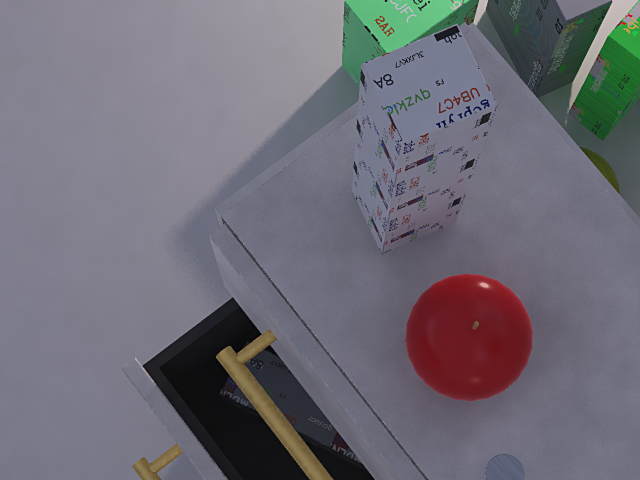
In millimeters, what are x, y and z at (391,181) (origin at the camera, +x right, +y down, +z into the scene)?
(33, -27, 688)

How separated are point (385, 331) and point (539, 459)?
0.108 m

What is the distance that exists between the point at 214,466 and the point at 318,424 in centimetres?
13.0

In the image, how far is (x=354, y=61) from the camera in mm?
1297

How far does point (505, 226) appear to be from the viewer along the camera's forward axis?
83.1 centimetres

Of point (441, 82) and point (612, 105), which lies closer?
point (441, 82)

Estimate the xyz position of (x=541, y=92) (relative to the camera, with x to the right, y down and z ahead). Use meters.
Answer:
(0.197, -0.131, 1.327)

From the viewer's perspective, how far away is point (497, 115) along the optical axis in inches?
33.31

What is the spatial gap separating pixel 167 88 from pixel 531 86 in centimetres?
32.5

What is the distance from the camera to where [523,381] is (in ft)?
2.662

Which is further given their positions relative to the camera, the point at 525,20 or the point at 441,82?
the point at 525,20

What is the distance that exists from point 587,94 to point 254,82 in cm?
29.7

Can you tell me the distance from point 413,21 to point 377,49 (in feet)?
0.121

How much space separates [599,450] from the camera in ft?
2.633

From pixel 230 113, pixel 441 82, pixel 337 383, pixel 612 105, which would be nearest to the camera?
pixel 441 82

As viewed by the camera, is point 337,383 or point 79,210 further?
point 79,210

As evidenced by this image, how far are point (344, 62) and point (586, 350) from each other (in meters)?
0.574

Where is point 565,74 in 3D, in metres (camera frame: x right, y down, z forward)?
(0.215, -0.145, 1.305)

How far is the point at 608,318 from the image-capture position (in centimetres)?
81.9

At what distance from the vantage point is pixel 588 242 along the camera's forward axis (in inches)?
32.64

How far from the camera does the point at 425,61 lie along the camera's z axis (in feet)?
2.083

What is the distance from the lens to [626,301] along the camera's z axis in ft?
2.695

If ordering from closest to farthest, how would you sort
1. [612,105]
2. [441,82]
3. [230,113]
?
[441,82] → [612,105] → [230,113]
